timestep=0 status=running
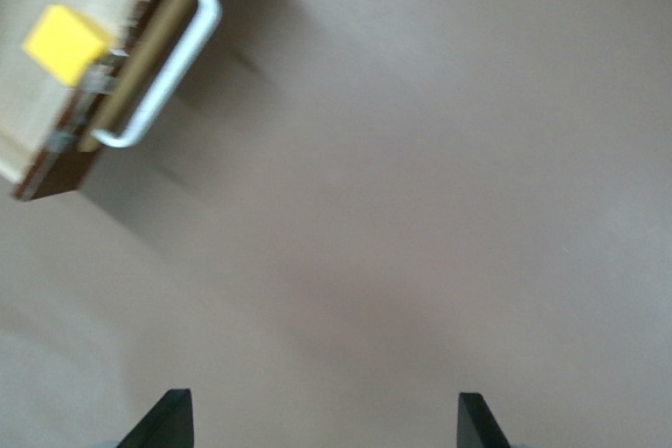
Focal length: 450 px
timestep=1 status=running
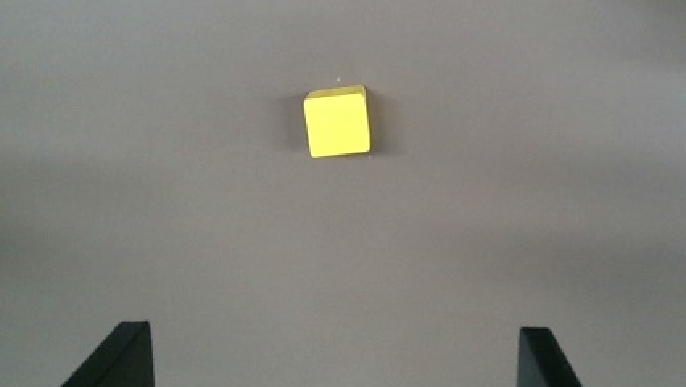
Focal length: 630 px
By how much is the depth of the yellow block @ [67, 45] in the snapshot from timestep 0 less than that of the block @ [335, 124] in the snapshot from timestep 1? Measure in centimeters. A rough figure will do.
13 centimetres
